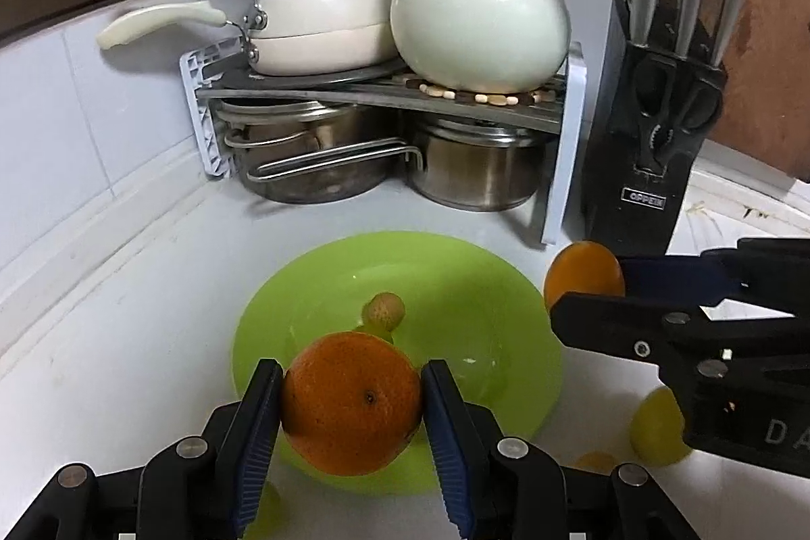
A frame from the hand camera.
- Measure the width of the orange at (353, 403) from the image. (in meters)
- Roughly 0.037 meters.
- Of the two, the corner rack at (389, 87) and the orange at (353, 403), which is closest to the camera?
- The orange is in front.
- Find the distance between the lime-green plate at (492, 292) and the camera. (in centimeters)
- I'd estimate 29.7 centimeters.
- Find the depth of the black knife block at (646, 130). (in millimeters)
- Somewhere near 248 millimeters.
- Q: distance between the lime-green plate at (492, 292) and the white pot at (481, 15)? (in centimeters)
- The distance is about 20.3 centimeters.
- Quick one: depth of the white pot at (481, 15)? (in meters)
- The white pot at (481, 15) sits about 0.246 meters away.
